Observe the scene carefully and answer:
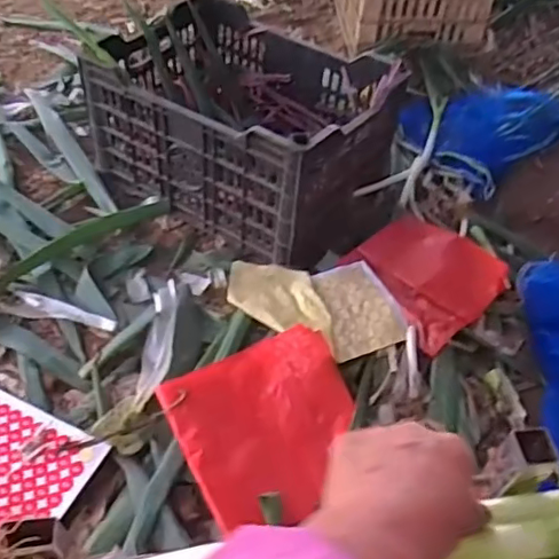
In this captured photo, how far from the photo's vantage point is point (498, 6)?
6.157ft

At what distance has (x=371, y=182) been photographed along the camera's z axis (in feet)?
3.94

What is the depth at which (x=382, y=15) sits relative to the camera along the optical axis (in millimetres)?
1544

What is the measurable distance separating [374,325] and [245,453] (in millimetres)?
276

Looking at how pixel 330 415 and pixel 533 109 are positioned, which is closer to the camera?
pixel 330 415

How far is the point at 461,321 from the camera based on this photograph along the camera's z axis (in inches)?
39.42

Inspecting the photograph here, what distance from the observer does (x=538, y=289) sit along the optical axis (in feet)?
3.50

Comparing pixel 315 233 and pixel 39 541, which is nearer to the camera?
pixel 39 541

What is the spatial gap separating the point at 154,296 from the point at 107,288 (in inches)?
3.49

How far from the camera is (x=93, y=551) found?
757 millimetres

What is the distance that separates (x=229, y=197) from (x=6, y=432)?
0.48 m

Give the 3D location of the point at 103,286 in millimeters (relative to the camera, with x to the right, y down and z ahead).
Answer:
(-280, 12, 1033)

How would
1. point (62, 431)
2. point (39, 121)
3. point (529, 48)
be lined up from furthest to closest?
1. point (529, 48)
2. point (39, 121)
3. point (62, 431)

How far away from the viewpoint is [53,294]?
1.02m

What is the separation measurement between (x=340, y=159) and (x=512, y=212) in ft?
1.55

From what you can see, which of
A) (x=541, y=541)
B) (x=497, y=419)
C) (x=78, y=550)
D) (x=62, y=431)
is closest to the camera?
(x=541, y=541)

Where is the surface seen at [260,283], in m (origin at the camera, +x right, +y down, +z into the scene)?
(-0.029, 0.006, 0.998)

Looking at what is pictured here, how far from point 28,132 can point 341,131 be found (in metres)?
0.66

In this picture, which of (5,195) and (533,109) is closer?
(5,195)

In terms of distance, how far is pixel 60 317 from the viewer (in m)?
1.00

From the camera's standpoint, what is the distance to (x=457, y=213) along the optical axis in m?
1.20

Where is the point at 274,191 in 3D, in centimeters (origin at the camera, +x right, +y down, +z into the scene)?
(-0.8, -13.3, 98.9)

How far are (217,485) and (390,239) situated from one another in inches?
20.69
